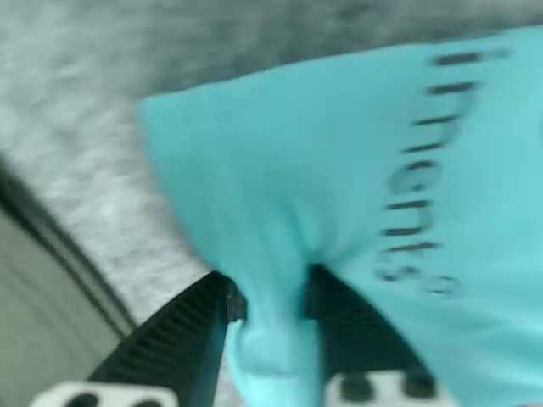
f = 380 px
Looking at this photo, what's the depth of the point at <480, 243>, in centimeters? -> 10.6
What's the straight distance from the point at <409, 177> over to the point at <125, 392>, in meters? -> 0.081
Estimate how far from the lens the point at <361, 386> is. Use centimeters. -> 7.4
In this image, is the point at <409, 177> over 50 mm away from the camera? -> yes
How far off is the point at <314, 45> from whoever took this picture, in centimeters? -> 9.4
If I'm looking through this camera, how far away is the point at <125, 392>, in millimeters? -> 75
